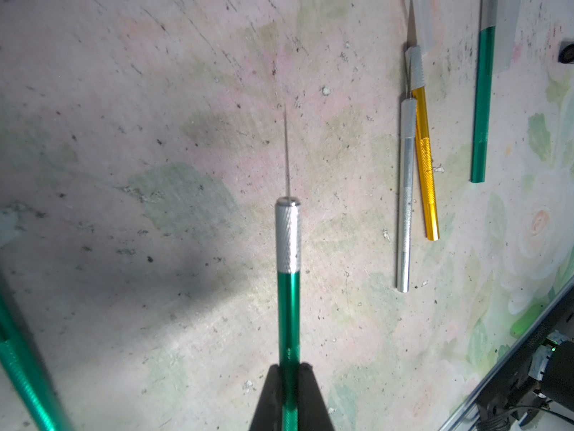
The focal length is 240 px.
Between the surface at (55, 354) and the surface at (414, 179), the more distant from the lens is the surface at (414, 179).
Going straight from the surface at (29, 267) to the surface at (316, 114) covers 13.2 centimetres.
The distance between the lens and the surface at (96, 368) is 10.0 centimetres.
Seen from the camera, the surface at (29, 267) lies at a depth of 8.7 centimetres.
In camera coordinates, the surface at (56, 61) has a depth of 8.5 centimetres.
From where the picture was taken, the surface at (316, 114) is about 12.5 centimetres away.
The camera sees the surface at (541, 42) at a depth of 18.8 centimetres.
